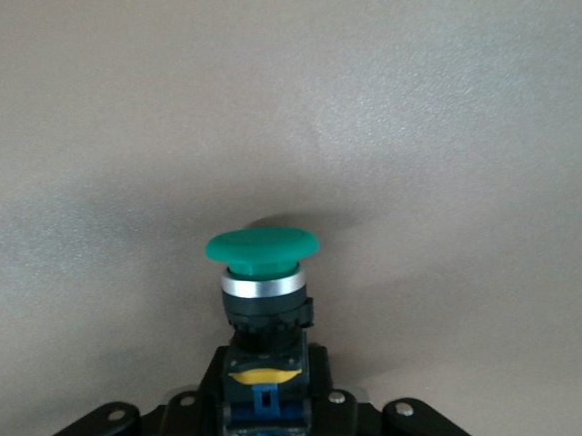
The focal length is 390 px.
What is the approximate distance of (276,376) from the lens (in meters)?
0.120

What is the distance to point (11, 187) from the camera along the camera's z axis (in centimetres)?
15.5

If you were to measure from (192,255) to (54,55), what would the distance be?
92 mm

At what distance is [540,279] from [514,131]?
0.198 ft

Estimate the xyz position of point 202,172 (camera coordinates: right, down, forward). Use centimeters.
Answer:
(-3.4, -1.8, 15.2)

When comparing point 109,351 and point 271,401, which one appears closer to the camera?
point 271,401

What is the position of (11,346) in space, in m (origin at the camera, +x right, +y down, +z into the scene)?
(-0.119, 0.055, 0.164)

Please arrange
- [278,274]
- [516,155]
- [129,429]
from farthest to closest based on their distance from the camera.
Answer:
[516,155]
[278,274]
[129,429]

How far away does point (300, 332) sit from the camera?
13.3cm

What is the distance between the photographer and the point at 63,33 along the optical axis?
14.6 centimetres

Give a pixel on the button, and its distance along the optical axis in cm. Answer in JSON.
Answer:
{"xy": [262, 249], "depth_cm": 12.5}

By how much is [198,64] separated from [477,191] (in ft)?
0.384

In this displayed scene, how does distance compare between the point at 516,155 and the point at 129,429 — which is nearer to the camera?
the point at 129,429

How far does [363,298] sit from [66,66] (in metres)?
0.146

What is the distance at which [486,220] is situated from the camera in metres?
0.151

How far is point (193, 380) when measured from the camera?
0.164 m

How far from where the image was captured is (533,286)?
154 mm

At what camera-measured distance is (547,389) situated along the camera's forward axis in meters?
0.159
